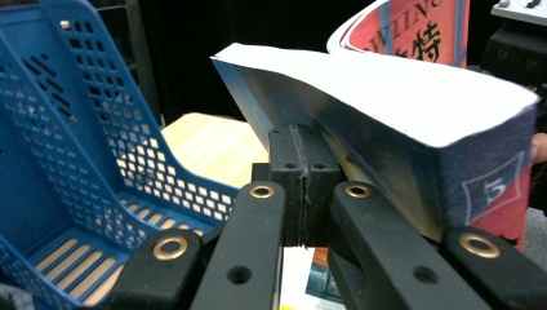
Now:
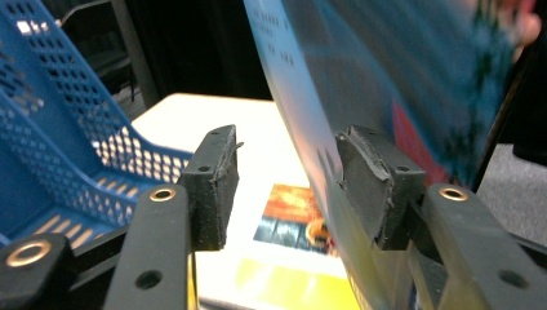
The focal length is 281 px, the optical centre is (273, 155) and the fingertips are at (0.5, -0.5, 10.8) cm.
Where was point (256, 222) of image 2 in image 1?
[306, 271]
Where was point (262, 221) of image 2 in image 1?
[313, 269]
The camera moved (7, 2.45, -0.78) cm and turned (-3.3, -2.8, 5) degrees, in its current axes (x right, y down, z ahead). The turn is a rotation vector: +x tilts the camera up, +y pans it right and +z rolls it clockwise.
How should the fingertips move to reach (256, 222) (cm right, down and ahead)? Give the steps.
Same point in image 1: (306, 271)
Lens distortion: small
Without the rotation = (306, 271) rotated by (3.3, 2.8, -5) degrees = (328, 249)
Parallax in x = 328 - 256 = 72 px
Pixels from centre = 328 - 273 = 55 px
Depth = (focal length * move right - pixels from centre * move ahead) / parallax = (281 * 7 - 55 * (-0.78)) / 72 = (1967 - (-42.9)) / 72 = 2009.9 / 72 = 27.9 cm
Right of the camera = (x - centre x) * depth / focal length = (256 - 273) * 27.9 / 281 = -1.7 cm
Down from the camera = (y - centre y) * depth / focal length = (222 - 155) * 27.9 / 281 = 6.7 cm
Offset = (right, down, depth) - fingertips = (-1.7, 6.7, 27.9) - (0.5, -0.5, 10.8) = (-2.2, 7.2, 17.1) cm
If I closed now, would that point be between the fingertips? no
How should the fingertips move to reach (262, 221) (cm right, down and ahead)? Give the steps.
Same point in image 1: (313, 269)
Lens distortion: small
Without the rotation = (313, 269) rotated by (3.3, 2.8, -5) degrees = (335, 247)
Parallax in x = 335 - 262 = 73 px
Pixels from centre = 335 - 273 = 62 px
Depth = (focal length * move right - pixels from centre * move ahead) / parallax = (281 * 7 - 62 * (-0.78)) / 73 = (1967 - (-48.36)) / 73 = 2015.36 / 73 = 27.6 cm
Right of the camera = (x - centre x) * depth / focal length = (262 - 273) * 27.6 / 281 = -1.1 cm
Down from the camera = (y - centre y) * depth / focal length = (221 - 155) * 27.6 / 281 = 6.5 cm
Offset = (right, down, depth) - fingertips = (-1.1, 6.5, 27.6) - (0.5, -0.5, 10.8) = (-1.6, 7.0, 16.8) cm
If I closed now, would that point be between the fingertips? no
